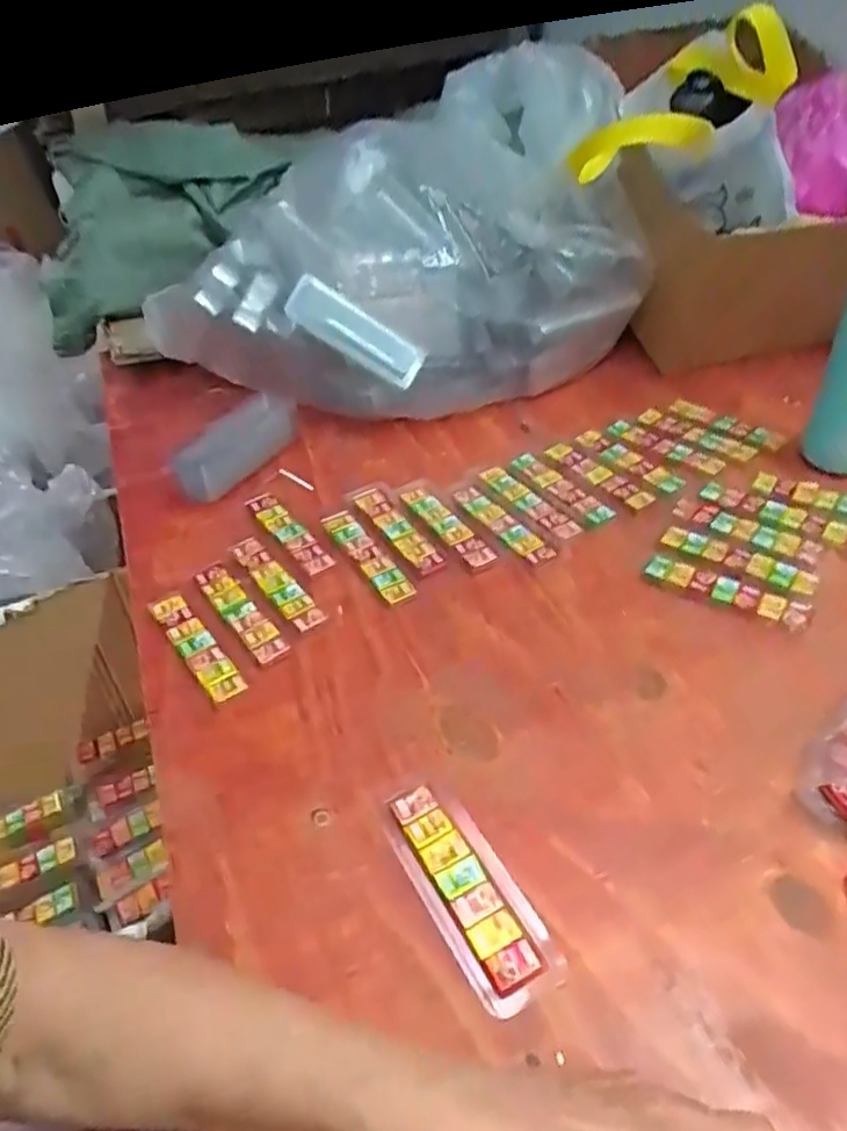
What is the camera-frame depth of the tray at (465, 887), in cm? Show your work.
Edge pixels: (408, 789), (535, 1000)
Physical size across the view ≈ 13.4 cm
Size in pixels = √((535 - 408)² + (1000 - 789)²) = 246 px
Focal length ≈ 730 px
Depth = focal length · physical size / size in pixels = 730 · 13.4 / 246 = 39.8 cm
